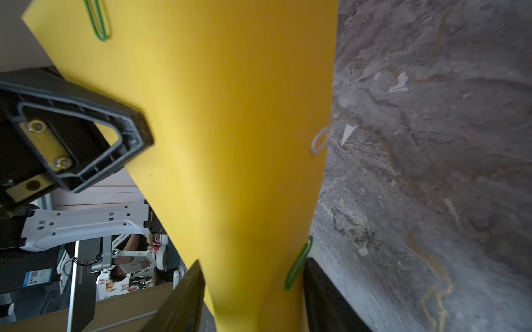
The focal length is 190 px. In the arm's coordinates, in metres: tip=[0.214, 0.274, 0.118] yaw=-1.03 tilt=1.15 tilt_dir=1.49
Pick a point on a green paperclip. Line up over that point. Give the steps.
Green paperclip: pixel (299, 263)
Spot straight below the gripper: (256, 269)
Error right in the picture ≈ 0.018 m
Error up in the picture ≈ 0.007 m
Picture right, in the arm's axes = (cos(yaw), sin(yaw)) = (cos(-1.03), sin(-1.03)) = (0.515, -0.857)
Picture up, in the arm's axes = (-sin(yaw), cos(yaw)) = (0.857, 0.515)
Move = error right · picture right + error up · picture up = 0.018 · (0.515, -0.857) + 0.007 · (0.857, 0.515) = (0.015, -0.012) m
Goal = tip + move = (0.214, 0.274) + (0.015, -0.012) = (0.229, 0.262) m
Distance to move = √(0.015² + (-0.012)²) = 0.019 m
Lined up before the move (within 0.02 m)? 0.019 < 0.02, so yes
